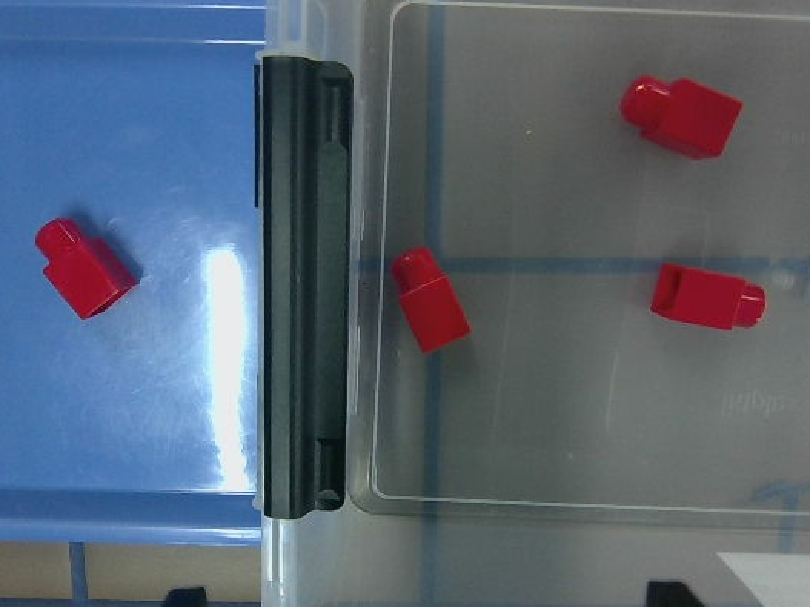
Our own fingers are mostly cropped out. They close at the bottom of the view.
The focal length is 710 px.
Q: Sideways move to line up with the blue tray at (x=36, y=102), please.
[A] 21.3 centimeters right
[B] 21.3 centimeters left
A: B
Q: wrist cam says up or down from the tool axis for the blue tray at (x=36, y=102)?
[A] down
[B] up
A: B
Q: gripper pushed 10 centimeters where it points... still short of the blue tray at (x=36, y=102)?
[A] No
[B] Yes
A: B
